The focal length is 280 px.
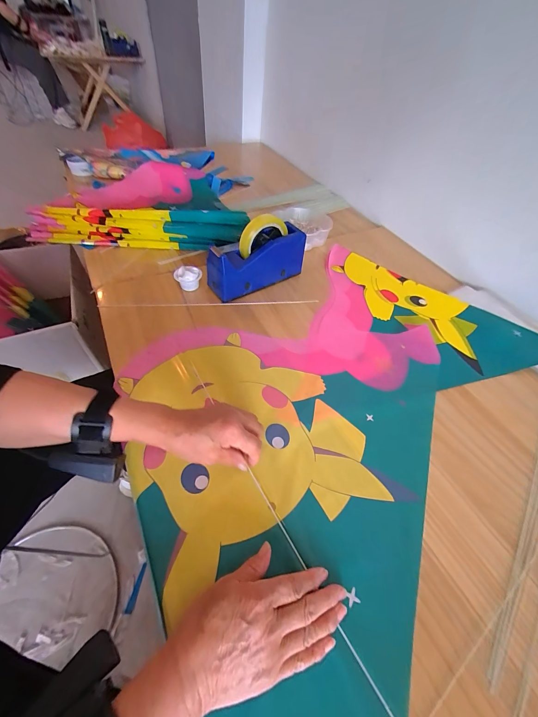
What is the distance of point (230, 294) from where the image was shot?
543 mm

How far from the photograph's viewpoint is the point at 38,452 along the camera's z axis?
0.30 m

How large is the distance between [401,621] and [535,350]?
0.52 m

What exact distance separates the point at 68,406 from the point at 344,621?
351 mm

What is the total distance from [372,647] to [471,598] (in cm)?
12.5

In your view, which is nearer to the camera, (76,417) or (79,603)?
(76,417)

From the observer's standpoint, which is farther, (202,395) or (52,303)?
(52,303)

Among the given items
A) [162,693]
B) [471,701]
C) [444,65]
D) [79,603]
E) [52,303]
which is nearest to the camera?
[162,693]

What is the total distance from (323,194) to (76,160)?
2.618 feet

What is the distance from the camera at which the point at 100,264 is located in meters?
0.62

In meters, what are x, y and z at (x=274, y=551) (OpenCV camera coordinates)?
(0.006, 0.213, 0.302)

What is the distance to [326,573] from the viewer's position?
29.3 cm

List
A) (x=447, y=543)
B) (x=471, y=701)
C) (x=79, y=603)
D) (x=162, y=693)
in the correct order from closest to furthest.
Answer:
(x=162, y=693), (x=471, y=701), (x=447, y=543), (x=79, y=603)

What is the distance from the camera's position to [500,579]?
1.020 feet

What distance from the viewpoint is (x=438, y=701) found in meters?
0.25

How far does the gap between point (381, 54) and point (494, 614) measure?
0.83 meters

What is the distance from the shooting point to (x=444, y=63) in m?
0.48

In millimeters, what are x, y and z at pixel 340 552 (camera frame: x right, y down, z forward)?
(81, 219, 311)

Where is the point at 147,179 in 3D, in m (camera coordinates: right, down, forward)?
(-0.372, -0.548, 0.844)

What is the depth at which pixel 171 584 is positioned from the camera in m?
0.28

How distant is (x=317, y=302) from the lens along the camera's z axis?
577mm

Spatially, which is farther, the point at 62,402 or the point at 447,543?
the point at 447,543

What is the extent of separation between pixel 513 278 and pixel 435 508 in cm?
93.2
